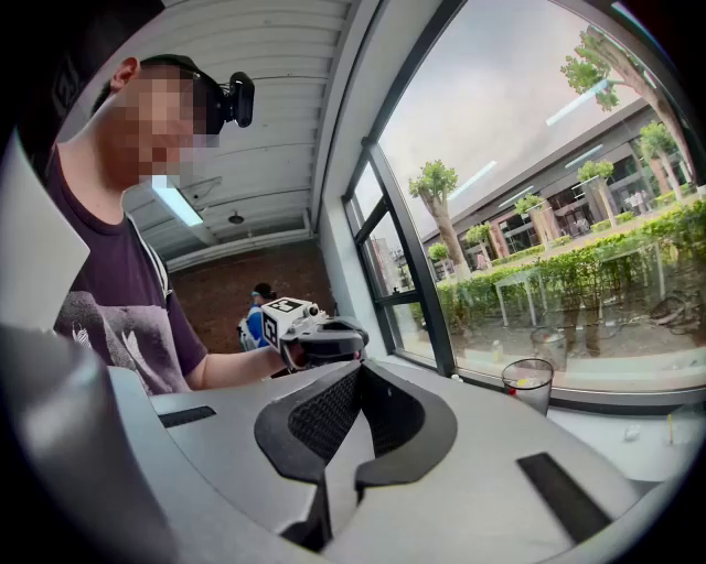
Q: Tell me if pixel 300,342 is beyond 0.4m from the camera. Yes or no?
A: no
Q: i need the depth for pixel 231,288
Give it in m.
A: 2.401
Q: Guess how far pixel 370,140 is from the lens. Give it in m.
A: 1.244
Q: Is pixel 267,308 at a shallower depth than pixel 410,252? Yes or no?
A: yes
Q: Give the depth of pixel 385,348 relative to the camera. Give it in m.
A: 1.861
Q: How far is pixel 239,152 from where the picture was taken, in m?
A: 1.191
